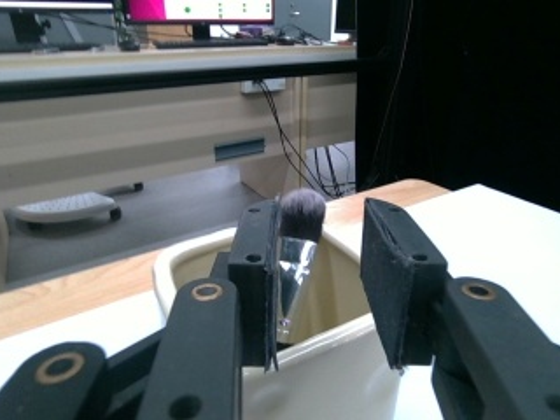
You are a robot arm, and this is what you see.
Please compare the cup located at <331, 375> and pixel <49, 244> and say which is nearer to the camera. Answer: the cup located at <331, 375>
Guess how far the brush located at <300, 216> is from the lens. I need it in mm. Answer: 171mm
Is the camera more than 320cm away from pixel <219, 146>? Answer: no
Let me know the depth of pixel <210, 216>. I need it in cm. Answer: 178cm
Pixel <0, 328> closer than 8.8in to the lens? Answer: no
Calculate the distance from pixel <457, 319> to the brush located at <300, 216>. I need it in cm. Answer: 11cm
